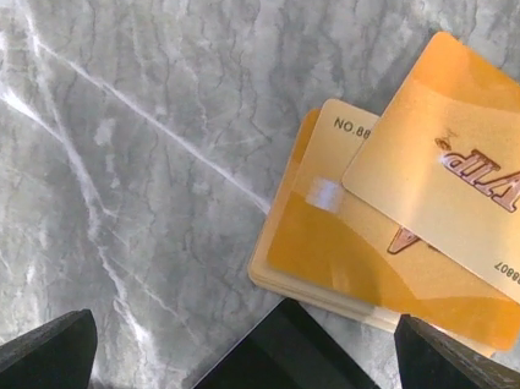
> Which of the image's two halves, left or right, should you print if you want the gold-orange card located at (455,169) in the print?
Right
> To come at the gold-orange card located at (455,169) from its side facing away from the gripper, should you approach it from its left or right, in the camera's view?
Right
